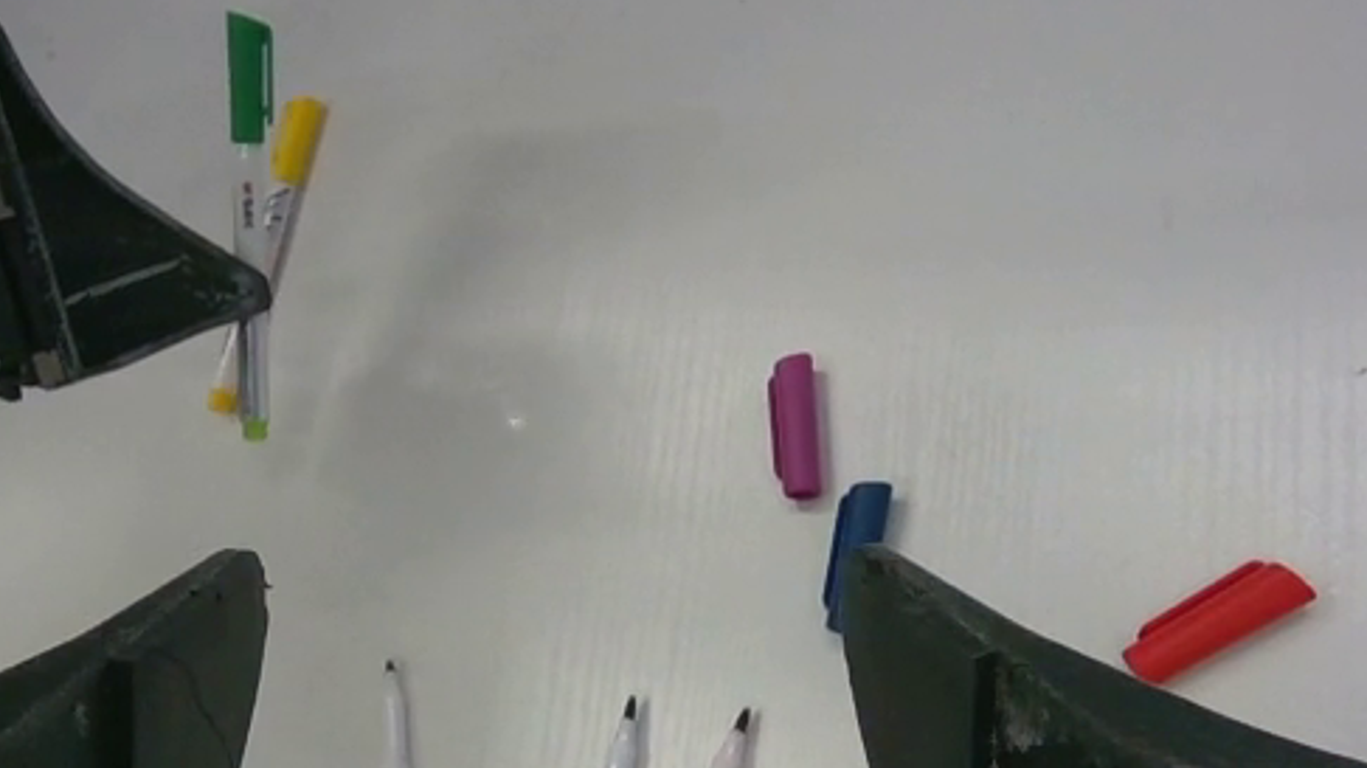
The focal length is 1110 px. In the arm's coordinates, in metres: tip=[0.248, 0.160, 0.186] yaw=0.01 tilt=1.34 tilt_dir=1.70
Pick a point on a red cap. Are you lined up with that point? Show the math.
Red cap: at (1261, 592)
Going straight down, the gripper lands at: (865, 747)
Error right in the picture ≈ 0.096 m
Error up in the picture ≈ 0.025 m
Picture right, in the arm's axes = (cos(yaw), sin(yaw)) = (cos(0.01), sin(0.01)) = (1.000, 0.010)
Picture up, in the arm's axes = (-sin(yaw), cos(yaw)) = (-0.010, 1.000)
Move = error right · picture right + error up · picture up = 0.096 · (1.000, 0.010) + 0.025 · (-0.010, 1.000) = (0.096, 0.026) m
New position = tip + move = (0.248, 0.160) + (0.096, 0.026) = (0.344, 0.186) m
Distance to move = √(0.096² + 0.026²) = 0.099 m
Lined up (within 0.02 m)? 0.099 ≥ 0.02, so no
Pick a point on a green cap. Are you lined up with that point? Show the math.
Green cap: at (248, 37)
Going straight down, the gripper lands at: (865, 747)
Error right in the picture ≈ -0.151 m
Error up in the picture ≈ 0.228 m
Picture right, in the arm's axes = (cos(yaw), sin(yaw)) = (cos(0.01), sin(0.01)) = (1.000, 0.010)
Picture up, in the arm's axes = (-sin(yaw), cos(yaw)) = (-0.010, 1.000)
Move = error right · picture right + error up · picture up = -0.151 · (1.000, 0.010) + 0.228 · (-0.010, 1.000) = (-0.153, 0.226) m
New position = tip + move = (0.248, 0.160) + (-0.153, 0.226) = (0.095, 0.386) m
Distance to move = √((-0.153)² + 0.226²) = 0.273 m
Lined up (within 0.02 m)? 0.273 ≥ 0.02, so no
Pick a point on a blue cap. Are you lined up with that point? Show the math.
Blue cap: at (862, 521)
Going straight down, the gripper lands at: (865, 747)
Error right in the picture ≈ 0.009 m
Error up in the picture ≈ 0.058 m
Picture right, in the arm's axes = (cos(yaw), sin(yaw)) = (cos(0.01), sin(0.01)) = (1.000, 0.010)
Picture up, in the arm's axes = (-sin(yaw), cos(yaw)) = (-0.010, 1.000)
Move = error right · picture right + error up · picture up = 0.009 · (1.000, 0.010) + 0.058 · (-0.010, 1.000) = (0.008, 0.058) m
New position = tip + move = (0.248, 0.160) + (0.008, 0.058) = (0.256, 0.218) m
Distance to move = √(0.008² + 0.058²) = 0.059 m
Lined up (within 0.02 m)? 0.059 ≥ 0.02, so no
